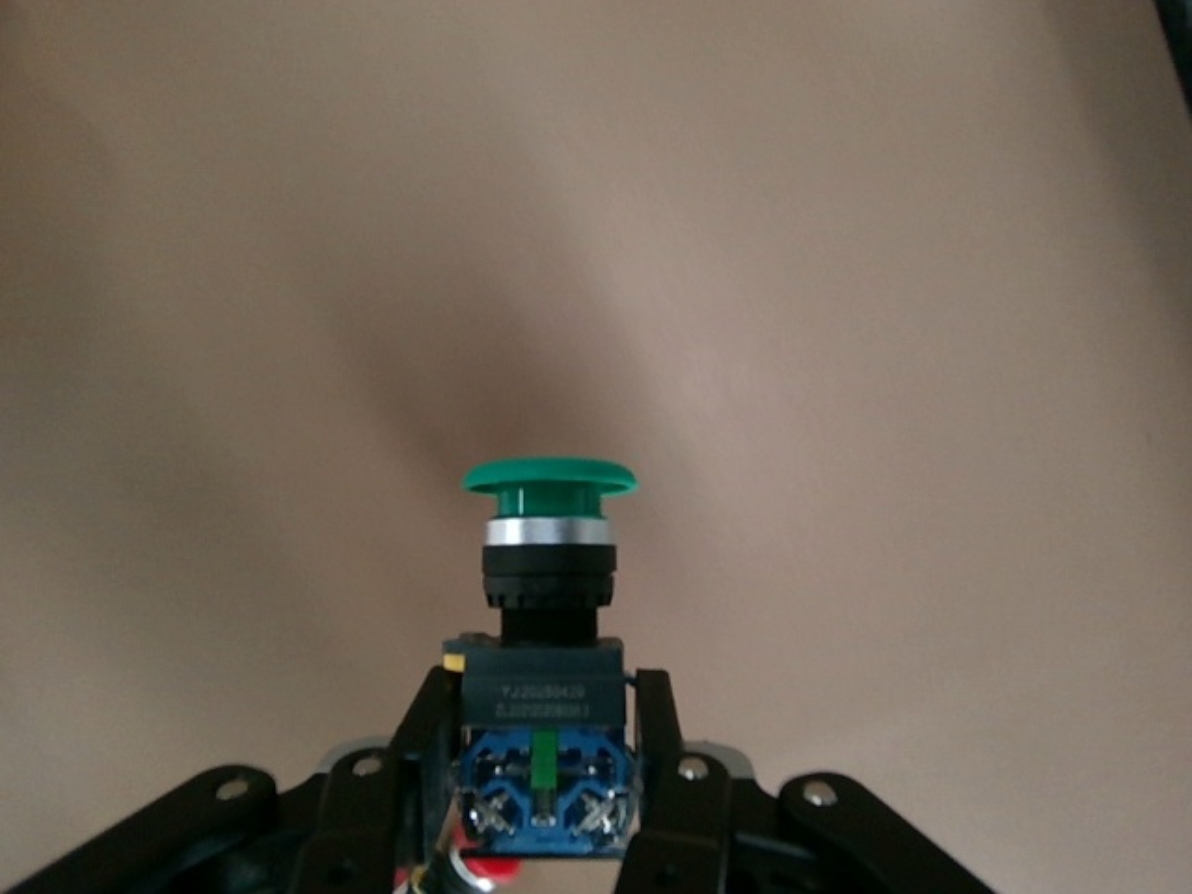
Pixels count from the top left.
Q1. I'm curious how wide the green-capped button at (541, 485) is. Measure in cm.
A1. 1.2 centimeters

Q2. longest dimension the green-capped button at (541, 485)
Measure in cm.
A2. 3.7 centimeters

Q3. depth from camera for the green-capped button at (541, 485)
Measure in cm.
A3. 15.4 centimeters

